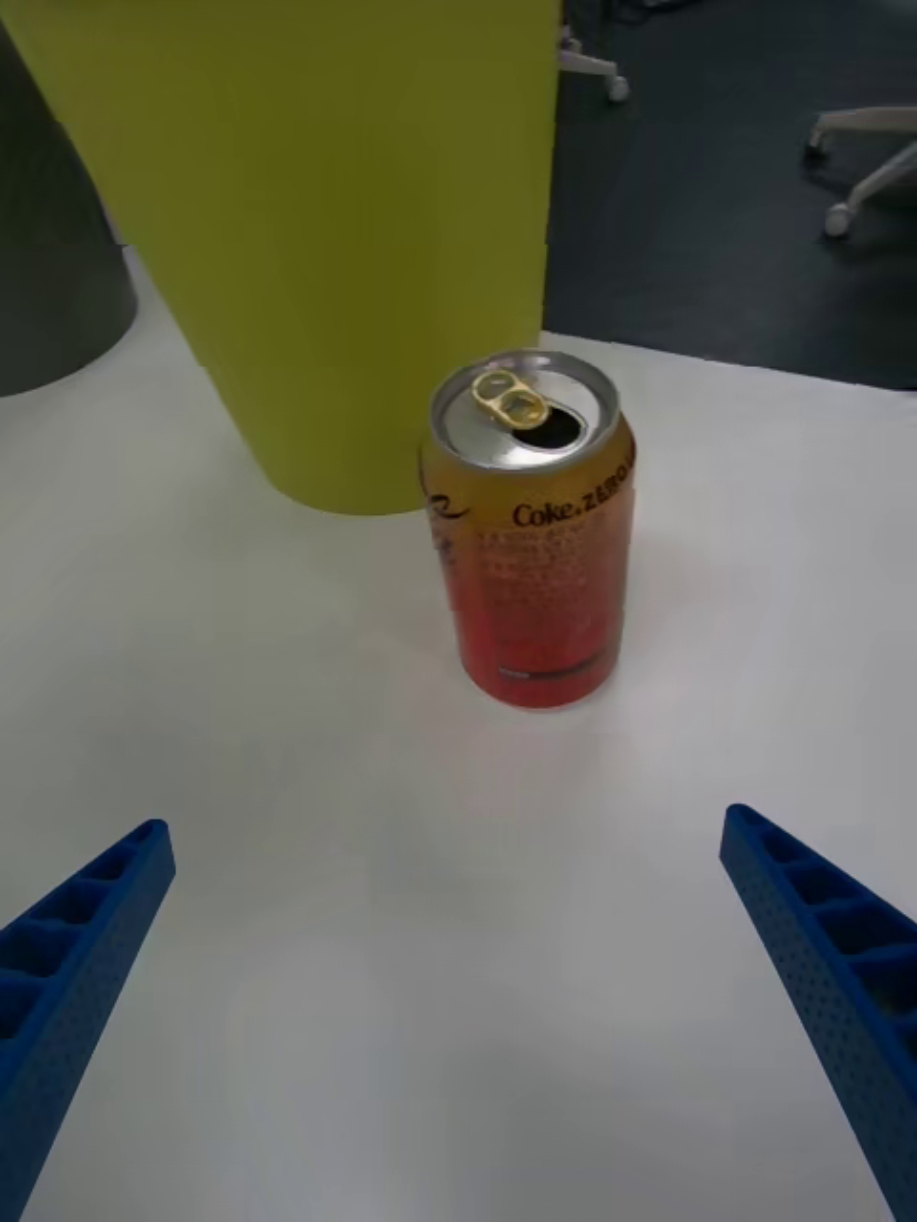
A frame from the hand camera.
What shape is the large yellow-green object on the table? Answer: Tapered, narrower at the bottom
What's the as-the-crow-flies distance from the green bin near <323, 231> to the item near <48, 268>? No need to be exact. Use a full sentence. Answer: Taking depth into account, the green bin near <323, 231> and the item near <48, 268> are 30 centimeters apart.
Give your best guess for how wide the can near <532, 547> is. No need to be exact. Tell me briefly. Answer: The breadth of the can near <532, 547> is about 6 centimeters.
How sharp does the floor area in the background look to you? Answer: Somewhat blurry
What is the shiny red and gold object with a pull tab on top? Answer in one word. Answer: Can
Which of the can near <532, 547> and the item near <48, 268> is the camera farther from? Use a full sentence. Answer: Comparing the item near <48, 268> and the can near <532, 547>, the more distant object is the item near <48, 268>.
